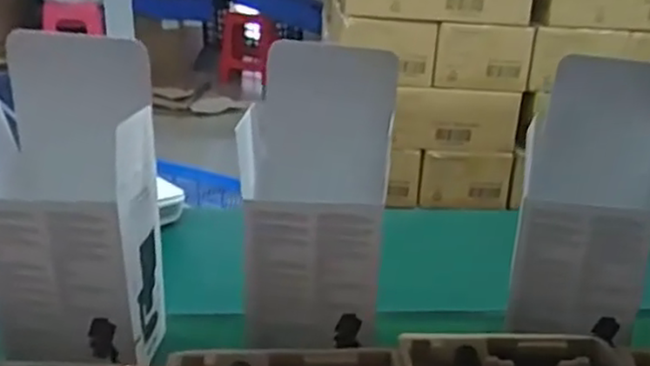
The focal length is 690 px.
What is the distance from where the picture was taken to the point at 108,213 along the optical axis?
2.358 feet

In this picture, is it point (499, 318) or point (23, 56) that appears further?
point (499, 318)

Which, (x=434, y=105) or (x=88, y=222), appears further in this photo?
(x=434, y=105)

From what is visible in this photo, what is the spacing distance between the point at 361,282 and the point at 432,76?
1.19 metres

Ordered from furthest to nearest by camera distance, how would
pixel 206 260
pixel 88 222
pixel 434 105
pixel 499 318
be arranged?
pixel 434 105
pixel 206 260
pixel 499 318
pixel 88 222

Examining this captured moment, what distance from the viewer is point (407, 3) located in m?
1.80

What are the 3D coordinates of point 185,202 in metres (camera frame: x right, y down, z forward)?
(-0.232, 0.035, 1.186)

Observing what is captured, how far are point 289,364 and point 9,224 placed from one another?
0.31 meters

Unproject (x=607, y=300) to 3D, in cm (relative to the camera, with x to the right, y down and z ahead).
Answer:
(32.7, 13.5, 77.3)

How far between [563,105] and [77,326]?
1.945ft

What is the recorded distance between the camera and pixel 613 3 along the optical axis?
1.81 m

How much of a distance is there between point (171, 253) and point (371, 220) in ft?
1.80

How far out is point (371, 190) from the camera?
730mm

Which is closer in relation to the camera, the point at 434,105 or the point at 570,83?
the point at 570,83

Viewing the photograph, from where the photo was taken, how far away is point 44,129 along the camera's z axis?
798mm

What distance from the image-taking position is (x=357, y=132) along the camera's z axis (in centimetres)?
74.6

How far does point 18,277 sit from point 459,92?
136.6cm

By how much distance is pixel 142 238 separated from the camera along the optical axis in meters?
0.79

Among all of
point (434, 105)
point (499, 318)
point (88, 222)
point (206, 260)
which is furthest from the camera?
point (434, 105)

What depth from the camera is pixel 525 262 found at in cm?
77.7

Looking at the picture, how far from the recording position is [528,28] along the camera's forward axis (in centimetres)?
181.4

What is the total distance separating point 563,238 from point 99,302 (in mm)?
513

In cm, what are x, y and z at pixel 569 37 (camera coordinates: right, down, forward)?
(64.3, -38.1, 180.9)
